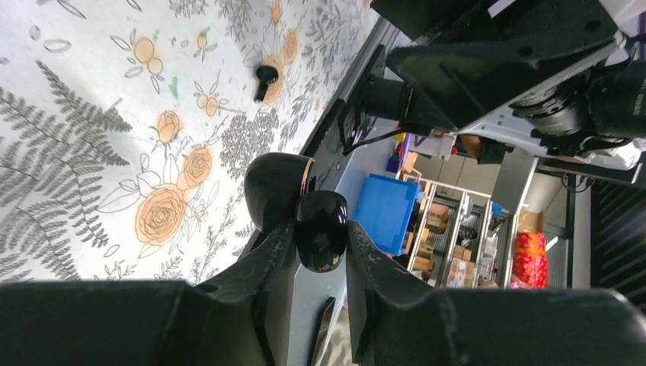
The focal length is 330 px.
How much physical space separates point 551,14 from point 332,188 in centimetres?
34.9

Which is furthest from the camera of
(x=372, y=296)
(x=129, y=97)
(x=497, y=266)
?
(x=497, y=266)

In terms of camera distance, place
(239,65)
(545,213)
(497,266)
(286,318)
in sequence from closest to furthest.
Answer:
1. (286,318)
2. (239,65)
3. (497,266)
4. (545,213)

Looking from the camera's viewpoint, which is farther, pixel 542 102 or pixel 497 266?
pixel 497 266

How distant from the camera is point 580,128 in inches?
11.29

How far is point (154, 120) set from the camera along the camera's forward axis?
0.186 meters

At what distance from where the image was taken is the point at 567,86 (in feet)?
0.810

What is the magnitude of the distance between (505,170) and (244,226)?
1080 millimetres

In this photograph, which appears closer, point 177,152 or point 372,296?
point 372,296

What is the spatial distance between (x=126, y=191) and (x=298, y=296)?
0.368 meters

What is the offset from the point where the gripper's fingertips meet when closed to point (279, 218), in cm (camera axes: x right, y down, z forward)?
(-1.6, -0.5, -1.3)

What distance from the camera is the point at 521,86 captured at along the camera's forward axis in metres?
0.206

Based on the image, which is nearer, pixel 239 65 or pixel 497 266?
pixel 239 65

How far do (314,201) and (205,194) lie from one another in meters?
0.144

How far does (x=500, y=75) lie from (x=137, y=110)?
21.9 cm

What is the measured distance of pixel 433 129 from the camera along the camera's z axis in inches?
19.03

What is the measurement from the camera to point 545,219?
4286mm

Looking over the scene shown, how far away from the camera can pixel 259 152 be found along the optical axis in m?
0.299

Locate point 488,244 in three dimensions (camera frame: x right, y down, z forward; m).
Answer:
(2.012, 0.709, 3.991)

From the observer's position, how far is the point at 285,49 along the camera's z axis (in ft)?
0.967

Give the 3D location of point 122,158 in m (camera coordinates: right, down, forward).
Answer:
(-0.108, -0.015, 0.173)

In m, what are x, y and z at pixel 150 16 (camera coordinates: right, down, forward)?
(-0.090, -0.088, 0.168)

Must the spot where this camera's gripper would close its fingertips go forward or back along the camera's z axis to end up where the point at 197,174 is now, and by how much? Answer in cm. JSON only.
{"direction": "forward", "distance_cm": 8.1}

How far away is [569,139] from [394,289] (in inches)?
12.74

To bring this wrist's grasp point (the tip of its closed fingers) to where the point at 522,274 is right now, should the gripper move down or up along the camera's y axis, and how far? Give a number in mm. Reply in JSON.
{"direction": "down", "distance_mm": 970}

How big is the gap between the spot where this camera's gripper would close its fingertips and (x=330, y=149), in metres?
0.319

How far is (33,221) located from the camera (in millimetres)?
142
